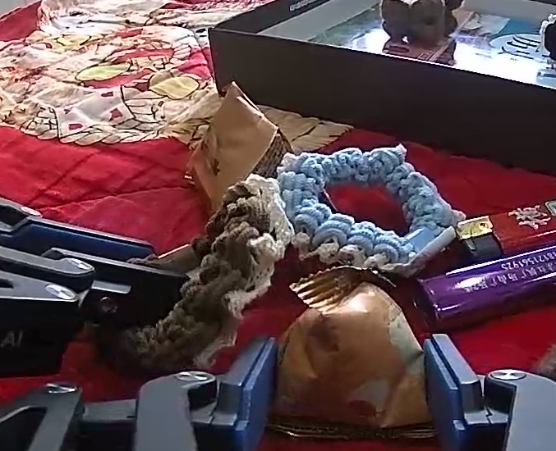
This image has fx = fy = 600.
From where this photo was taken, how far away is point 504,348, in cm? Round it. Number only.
18
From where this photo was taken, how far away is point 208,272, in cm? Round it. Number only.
16
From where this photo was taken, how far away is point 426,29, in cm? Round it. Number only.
37
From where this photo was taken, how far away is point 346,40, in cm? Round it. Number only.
39
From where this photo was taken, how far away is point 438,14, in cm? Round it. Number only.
37
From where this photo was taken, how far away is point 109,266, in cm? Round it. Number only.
16
